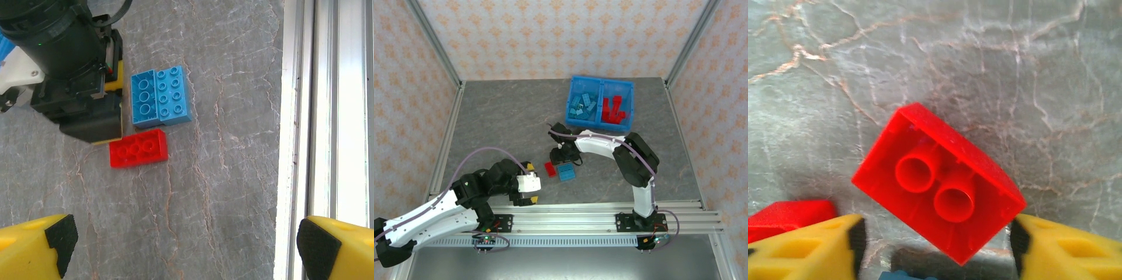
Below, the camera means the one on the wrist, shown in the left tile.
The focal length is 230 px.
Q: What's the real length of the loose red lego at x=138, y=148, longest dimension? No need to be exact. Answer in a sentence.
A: In the real world, the longest dimension of the loose red lego at x=138, y=148 is about 7 cm.
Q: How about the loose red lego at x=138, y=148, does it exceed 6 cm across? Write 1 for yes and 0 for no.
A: 0
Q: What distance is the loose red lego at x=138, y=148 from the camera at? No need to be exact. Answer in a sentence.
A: The camera sees the loose red lego at x=138, y=148 at a depth of 25 cm.
